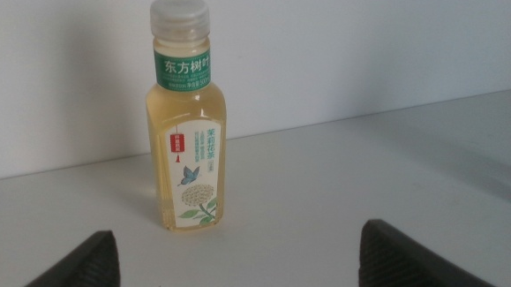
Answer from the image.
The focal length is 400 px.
Is the yellow bottle seen at column 187, row 125 left or right of the robot hand? Left
How far forward must the end effector still travel before its fingertips come level with the yellow bottle seen at column 187, row 125? Approx. 7.0 inches
